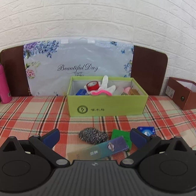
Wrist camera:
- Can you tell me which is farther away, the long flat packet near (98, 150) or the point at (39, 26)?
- The point at (39, 26).
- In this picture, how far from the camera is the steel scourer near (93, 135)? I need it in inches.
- Approximately 11.1 inches.
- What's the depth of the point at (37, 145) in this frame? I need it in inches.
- Approximately 2.9 inches.
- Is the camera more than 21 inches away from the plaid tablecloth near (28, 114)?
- No.
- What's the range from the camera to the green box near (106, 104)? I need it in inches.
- Approximately 14.6 inches.
